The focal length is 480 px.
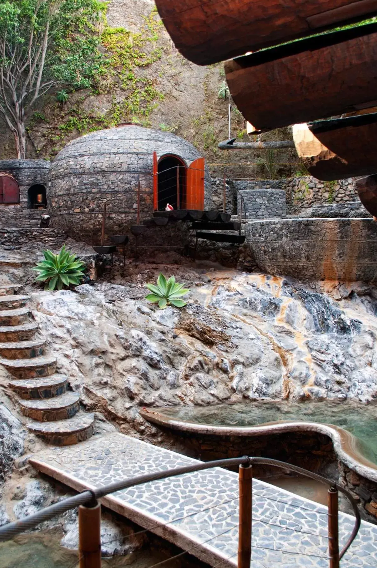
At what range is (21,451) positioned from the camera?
5.99 metres

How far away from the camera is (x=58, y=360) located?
7602mm

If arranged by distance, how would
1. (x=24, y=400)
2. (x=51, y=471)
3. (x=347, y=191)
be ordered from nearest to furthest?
(x=51, y=471), (x=24, y=400), (x=347, y=191)

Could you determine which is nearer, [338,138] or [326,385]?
[338,138]

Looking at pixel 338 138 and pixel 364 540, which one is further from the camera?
pixel 364 540

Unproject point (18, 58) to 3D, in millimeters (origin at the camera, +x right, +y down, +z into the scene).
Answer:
(-6349, -8438, 18000)

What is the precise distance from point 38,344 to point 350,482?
4.94 meters

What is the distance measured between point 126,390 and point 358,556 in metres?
4.29

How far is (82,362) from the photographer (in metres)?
7.73

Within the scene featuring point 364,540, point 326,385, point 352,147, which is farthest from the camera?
point 326,385

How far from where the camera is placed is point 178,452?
6.78 m

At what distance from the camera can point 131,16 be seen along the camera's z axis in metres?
22.5

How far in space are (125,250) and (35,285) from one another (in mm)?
2442

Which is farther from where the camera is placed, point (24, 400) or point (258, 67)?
point (24, 400)

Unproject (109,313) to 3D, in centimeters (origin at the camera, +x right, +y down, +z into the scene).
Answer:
(-146, 54, 886)

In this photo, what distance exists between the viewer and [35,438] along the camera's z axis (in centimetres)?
617

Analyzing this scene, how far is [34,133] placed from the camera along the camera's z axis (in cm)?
2096

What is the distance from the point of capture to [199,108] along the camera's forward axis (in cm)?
2241

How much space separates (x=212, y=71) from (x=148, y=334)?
17939 millimetres

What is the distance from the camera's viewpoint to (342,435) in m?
6.05

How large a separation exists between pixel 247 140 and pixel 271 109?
20489mm

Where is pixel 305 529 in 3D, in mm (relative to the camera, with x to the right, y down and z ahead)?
(1049, 2210, 4294)

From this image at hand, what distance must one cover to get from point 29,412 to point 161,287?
3953 millimetres
